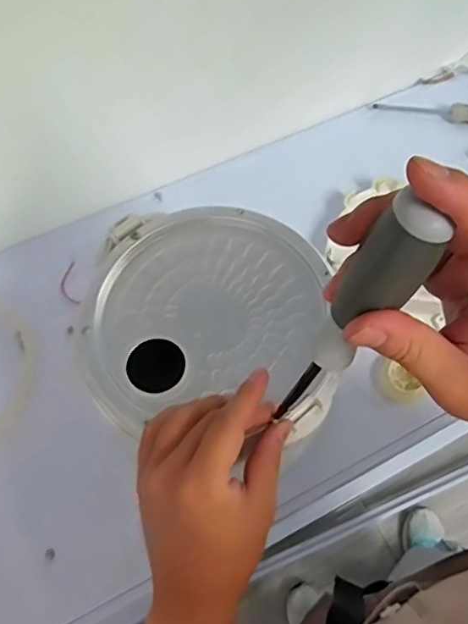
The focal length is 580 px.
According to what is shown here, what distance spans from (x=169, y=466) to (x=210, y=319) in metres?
0.13

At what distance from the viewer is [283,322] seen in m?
0.44

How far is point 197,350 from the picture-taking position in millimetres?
433

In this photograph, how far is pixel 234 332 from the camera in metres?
0.44

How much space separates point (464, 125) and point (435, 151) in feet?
0.18

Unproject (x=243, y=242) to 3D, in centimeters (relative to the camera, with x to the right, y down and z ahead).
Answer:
(0.9, -5.5, 47.3)

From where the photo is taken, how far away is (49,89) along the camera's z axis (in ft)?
2.64

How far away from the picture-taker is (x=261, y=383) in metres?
0.37

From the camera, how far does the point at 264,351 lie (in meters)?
0.43

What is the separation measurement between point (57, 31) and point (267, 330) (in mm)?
563

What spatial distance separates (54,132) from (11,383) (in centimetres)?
35.8

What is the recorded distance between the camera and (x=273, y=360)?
425 mm

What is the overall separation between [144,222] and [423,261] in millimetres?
299

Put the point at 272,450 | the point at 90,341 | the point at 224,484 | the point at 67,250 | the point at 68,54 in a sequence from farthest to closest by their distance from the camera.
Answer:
the point at 68,54 → the point at 67,250 → the point at 90,341 → the point at 272,450 → the point at 224,484

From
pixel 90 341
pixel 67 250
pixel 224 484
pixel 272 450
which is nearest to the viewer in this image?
pixel 224 484

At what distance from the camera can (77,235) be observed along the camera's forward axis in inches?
27.45

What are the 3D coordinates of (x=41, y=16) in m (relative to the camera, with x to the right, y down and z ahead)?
(-0.234, -0.364, 0.783)

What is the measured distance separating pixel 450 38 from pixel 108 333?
0.70 metres

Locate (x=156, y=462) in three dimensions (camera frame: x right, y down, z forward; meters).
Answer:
(-0.047, 0.093, 0.362)

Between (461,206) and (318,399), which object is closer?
(461,206)

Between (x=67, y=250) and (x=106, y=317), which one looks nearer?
(x=106, y=317)

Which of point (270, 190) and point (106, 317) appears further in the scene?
point (270, 190)

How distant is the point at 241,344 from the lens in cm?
43.3
